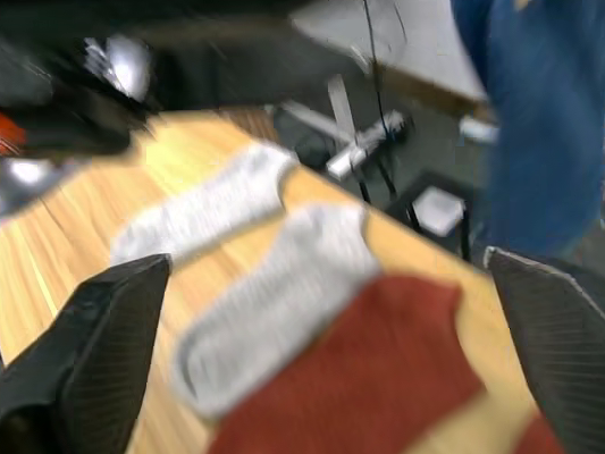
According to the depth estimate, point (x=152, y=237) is 37.7 cm from the camera.
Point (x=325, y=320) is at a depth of 28.5 cm.
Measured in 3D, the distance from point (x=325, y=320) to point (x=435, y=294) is 7.1 cm.
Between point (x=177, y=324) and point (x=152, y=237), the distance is 8.8 cm.
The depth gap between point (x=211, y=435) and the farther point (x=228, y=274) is 7.9 cm.
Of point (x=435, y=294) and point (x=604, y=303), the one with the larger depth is point (x=435, y=294).
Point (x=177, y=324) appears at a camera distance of 32.6 cm.
